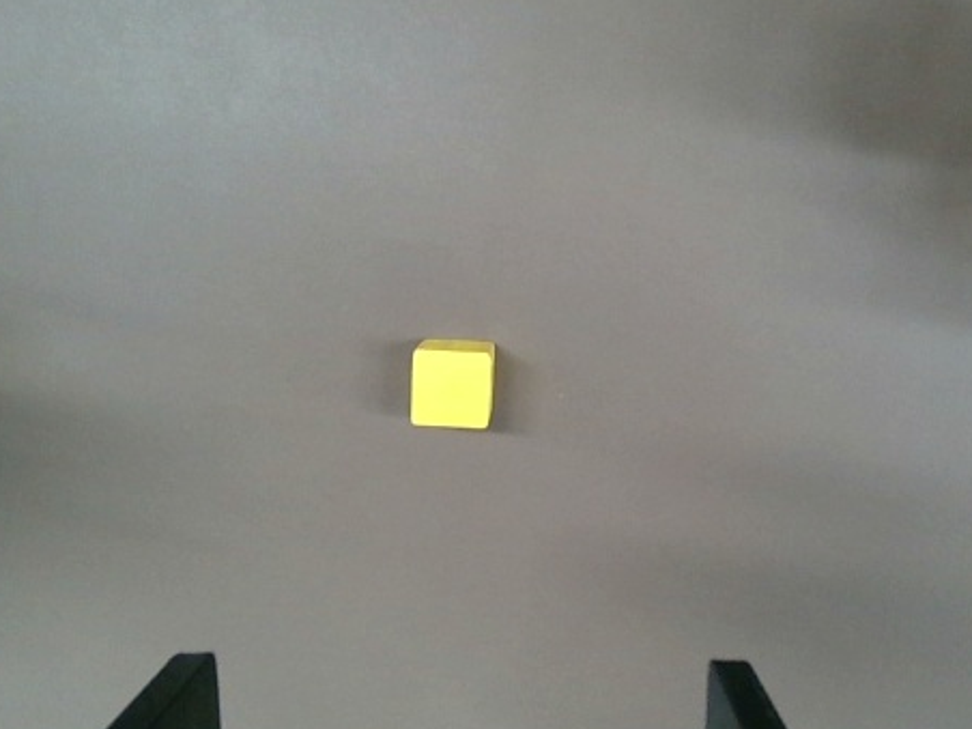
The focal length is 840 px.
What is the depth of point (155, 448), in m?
0.59
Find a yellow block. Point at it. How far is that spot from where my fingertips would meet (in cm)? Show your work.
Where the fingertips would meet: pixel (471, 680), depth ~ 16.4 cm
Yellow block: pixel (450, 368), depth ~ 52.3 cm
Forward = object depth - fingertip depth = 52.3 - 16.4 = 35.9 cm
Right of the fingertips ~ -3.6 cm
Down from the fingertips ~ -6.5 cm
Distance = sqrt(forward**2 + right**2 + down**2) = sqrt(35.9**2 + (-3.6)**2 + (-6.5)**2) = 36.7 cm
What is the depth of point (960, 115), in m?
0.53
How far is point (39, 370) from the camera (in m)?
0.58
